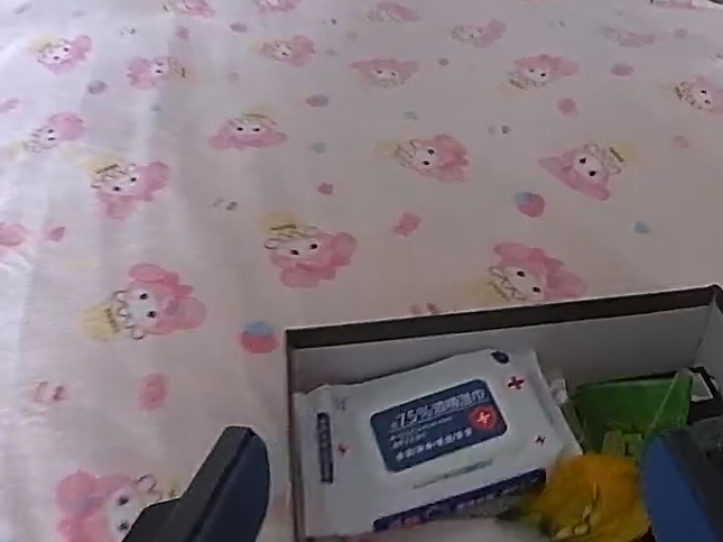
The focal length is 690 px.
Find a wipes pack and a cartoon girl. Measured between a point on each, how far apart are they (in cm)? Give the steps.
Wipes pack: at (444, 439), depth ≈ 38.9 cm
Cartoon girl: at (307, 256), depth ≈ 58.6 cm
Gap across the image ≈ 16.0 cm
Depth gap = 58.6 − 38.9 = 19.7 cm
Distance = √(gap across the image² + depth gap²) = √(16.0² + 19.7²) = 25.4 cm
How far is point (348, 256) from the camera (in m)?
0.592
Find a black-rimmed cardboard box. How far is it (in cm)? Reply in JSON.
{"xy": [619, 337], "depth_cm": 45.6}
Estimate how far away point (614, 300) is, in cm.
44.0
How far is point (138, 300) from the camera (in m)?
0.515
